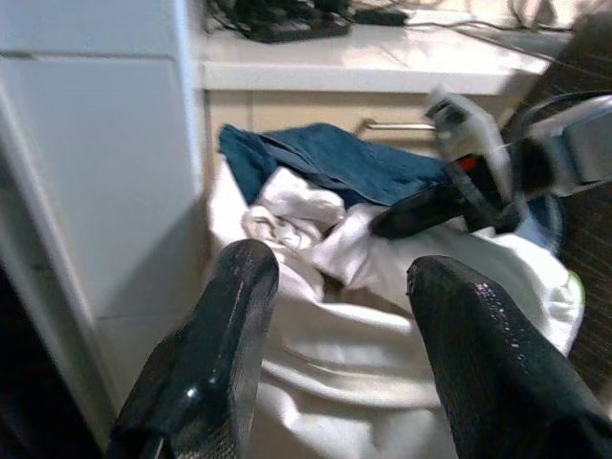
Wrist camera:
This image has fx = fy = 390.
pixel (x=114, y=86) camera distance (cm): 29.5
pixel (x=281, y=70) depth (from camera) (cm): 55.3
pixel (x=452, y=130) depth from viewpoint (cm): 27.8
